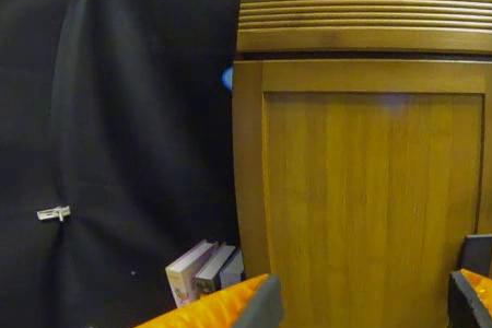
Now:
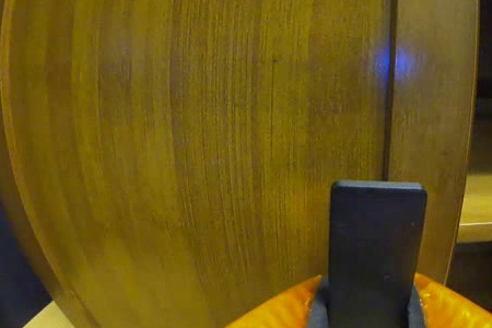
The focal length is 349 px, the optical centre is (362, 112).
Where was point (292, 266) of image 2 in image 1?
[432, 274]
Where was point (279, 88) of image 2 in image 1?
[436, 202]
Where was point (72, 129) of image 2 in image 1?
[322, 221]
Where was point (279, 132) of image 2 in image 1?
[435, 219]
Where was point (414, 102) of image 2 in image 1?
[487, 205]
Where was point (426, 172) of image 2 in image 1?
[491, 230]
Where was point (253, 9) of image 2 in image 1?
[425, 171]
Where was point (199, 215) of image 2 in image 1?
[393, 255]
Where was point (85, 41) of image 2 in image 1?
[335, 180]
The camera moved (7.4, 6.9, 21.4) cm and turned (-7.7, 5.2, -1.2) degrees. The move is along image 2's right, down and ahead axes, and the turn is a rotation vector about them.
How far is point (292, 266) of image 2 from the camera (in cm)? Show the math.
Same point in image 1: (432, 274)
Lens distortion: too large to triangulate
Estimated depth ≈ 15.3 cm
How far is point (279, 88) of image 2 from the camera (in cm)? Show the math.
Same point in image 1: (436, 202)
Lens distortion: too large to triangulate
Estimated depth ≈ 13.7 cm
